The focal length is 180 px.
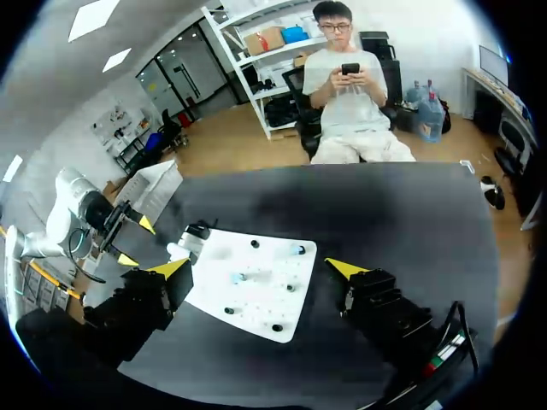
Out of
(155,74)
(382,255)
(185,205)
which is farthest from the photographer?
(155,74)

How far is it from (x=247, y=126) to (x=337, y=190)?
8.244 feet

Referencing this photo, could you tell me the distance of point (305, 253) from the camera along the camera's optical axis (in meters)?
0.26

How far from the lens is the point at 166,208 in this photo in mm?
520

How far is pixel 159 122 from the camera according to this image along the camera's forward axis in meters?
3.94

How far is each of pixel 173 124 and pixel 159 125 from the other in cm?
148.1

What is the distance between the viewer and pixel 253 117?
9.049ft

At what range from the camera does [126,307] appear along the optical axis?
0.04m

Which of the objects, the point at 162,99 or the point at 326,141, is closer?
the point at 326,141

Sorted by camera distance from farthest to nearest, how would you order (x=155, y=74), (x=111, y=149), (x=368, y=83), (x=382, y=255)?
(x=155, y=74) → (x=111, y=149) → (x=368, y=83) → (x=382, y=255)

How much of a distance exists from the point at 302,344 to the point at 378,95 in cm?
99.1

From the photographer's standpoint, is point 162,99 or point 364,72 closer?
point 364,72

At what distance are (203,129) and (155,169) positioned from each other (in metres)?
3.14

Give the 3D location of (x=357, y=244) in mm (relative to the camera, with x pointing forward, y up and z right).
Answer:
(240, -68, 141)

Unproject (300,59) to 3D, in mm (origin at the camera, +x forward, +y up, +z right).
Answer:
(1160, 1175, 308)

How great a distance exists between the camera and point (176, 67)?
304.8 cm

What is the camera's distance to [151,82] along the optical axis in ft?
10.68

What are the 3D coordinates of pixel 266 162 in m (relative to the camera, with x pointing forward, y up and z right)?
(1.777, 0.363, 0.026)

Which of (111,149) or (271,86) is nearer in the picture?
(271,86)

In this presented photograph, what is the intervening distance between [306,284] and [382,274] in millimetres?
183

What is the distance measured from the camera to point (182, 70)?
310.5cm

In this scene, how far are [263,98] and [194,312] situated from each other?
7.808 ft

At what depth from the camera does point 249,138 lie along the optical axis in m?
2.25
